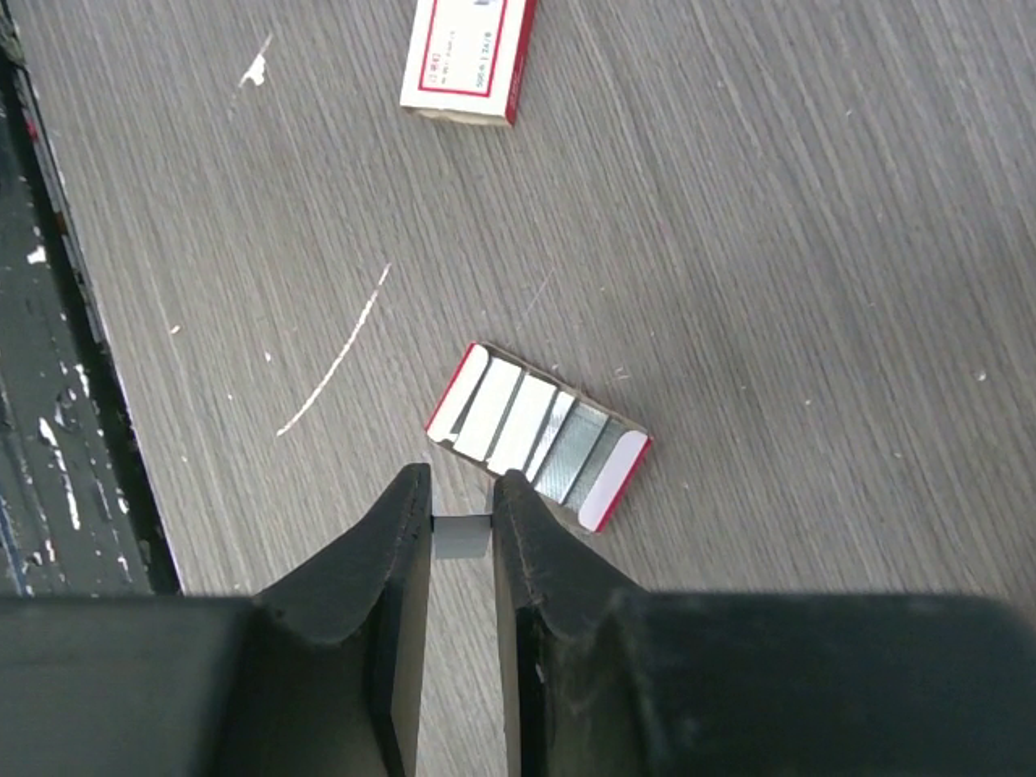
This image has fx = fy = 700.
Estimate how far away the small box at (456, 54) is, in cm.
24.7
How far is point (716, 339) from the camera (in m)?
0.240
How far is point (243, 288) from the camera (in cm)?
27.8
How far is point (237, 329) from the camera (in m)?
0.279
